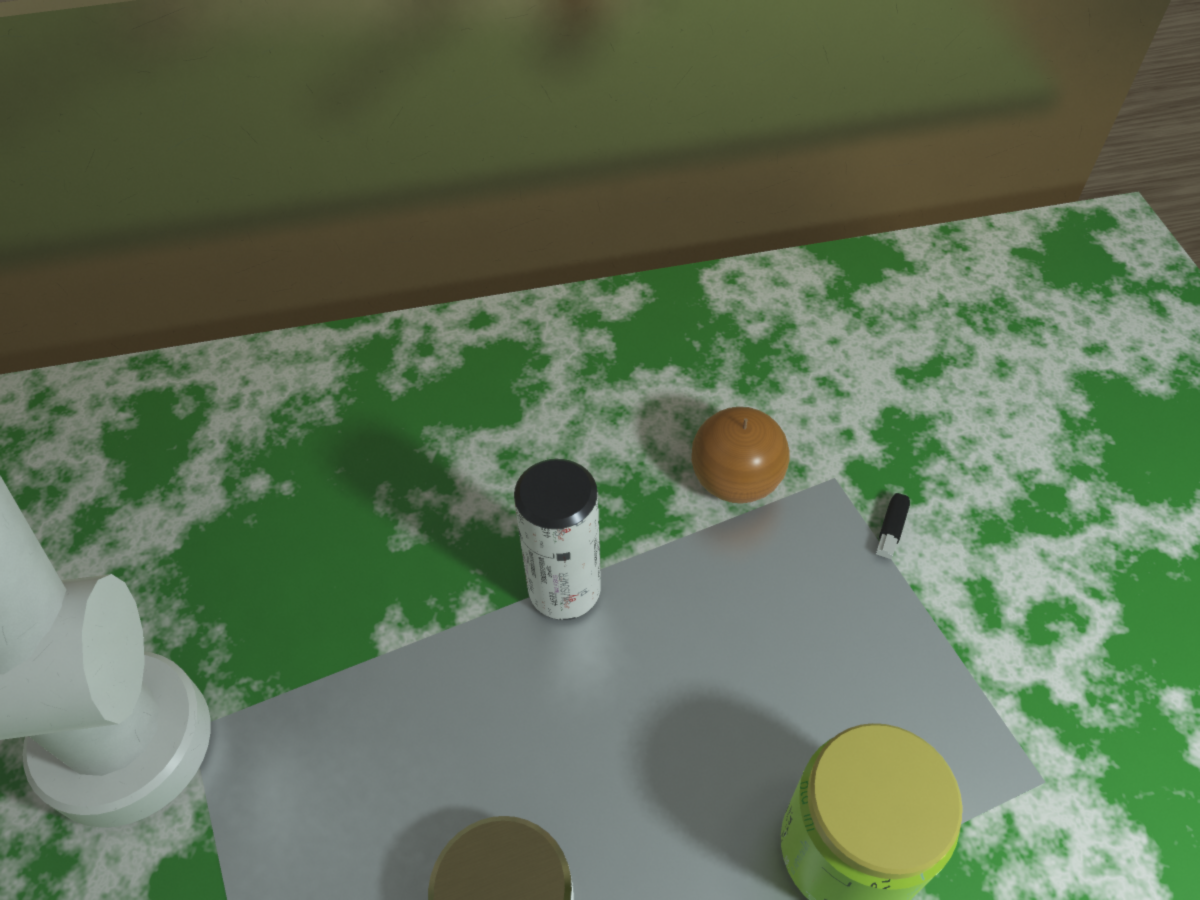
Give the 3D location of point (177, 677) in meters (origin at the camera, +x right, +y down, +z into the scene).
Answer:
(-0.281, 0.151, 0.682)

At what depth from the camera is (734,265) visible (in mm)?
949

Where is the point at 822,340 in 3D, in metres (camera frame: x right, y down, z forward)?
(0.194, -0.095, 0.894)

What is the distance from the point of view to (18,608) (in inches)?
20.55

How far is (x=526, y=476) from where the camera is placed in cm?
65.2

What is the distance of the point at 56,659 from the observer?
1.767 ft

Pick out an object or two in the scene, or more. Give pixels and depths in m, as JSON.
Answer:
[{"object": "plug", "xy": [893, 525], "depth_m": 0.765}]

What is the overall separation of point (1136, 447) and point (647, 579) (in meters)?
0.412

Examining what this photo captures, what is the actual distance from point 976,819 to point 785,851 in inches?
5.12

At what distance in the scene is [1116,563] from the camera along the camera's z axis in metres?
0.761

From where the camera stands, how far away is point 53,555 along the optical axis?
77.9 cm

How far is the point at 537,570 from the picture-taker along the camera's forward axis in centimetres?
68.6

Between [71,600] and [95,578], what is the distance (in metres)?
0.025

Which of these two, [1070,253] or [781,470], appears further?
[1070,253]

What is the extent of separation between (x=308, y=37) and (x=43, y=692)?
515 millimetres

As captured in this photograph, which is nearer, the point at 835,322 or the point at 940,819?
the point at 940,819

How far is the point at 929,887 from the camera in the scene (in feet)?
2.070

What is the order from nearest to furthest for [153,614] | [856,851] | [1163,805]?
[856,851], [1163,805], [153,614]
